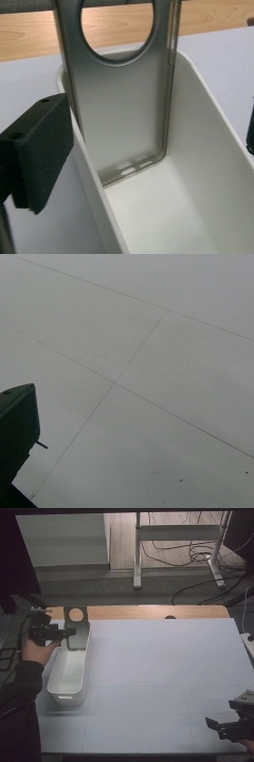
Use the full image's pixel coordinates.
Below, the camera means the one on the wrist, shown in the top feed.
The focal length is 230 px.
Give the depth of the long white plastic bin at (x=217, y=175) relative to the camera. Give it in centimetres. 16.8
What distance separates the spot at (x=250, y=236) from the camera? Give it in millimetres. 153
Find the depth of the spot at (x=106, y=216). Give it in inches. 4.6
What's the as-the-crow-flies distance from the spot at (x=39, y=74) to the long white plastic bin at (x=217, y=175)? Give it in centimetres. 20.4
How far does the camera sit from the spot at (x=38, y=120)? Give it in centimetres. 8.0
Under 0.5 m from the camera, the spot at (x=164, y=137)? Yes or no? Yes
